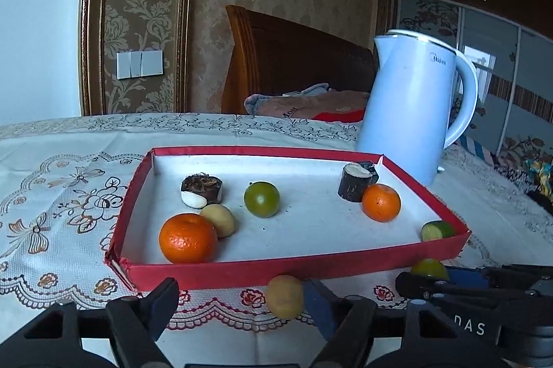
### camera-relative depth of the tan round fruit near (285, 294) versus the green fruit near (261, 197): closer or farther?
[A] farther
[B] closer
[B] closer

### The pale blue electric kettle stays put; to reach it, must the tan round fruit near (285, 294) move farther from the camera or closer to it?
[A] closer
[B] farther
[B] farther

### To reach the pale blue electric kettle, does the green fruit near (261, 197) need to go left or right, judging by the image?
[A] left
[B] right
[B] right

